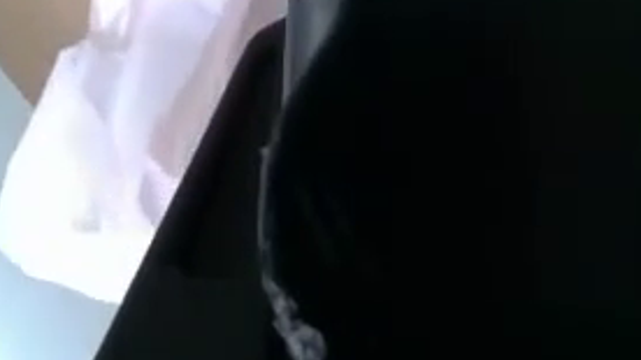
Taking depth into account, the point at (x=161, y=22) and the point at (x=163, y=3) are 1 cm apart.
The range from the camera to the point at (x=82, y=101) is 37 cm.
Between the point at (x=189, y=310) and the point at (x=161, y=22), the one that comes first in depth is the point at (x=189, y=310).
The point at (x=179, y=63) has a depth from the camera of 39 cm.
The point at (x=173, y=15) sits 38 cm from the camera.
The range from the camera to the point at (x=142, y=149) is 38 cm.
